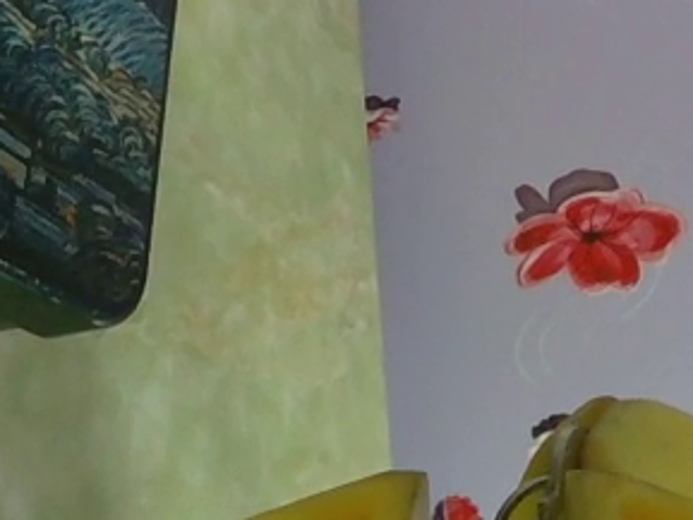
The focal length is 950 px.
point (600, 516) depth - 8 centimetres
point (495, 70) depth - 68 centimetres
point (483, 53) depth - 69 centimetres
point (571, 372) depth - 63 centimetres
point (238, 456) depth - 41 centimetres
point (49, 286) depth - 17 centimetres
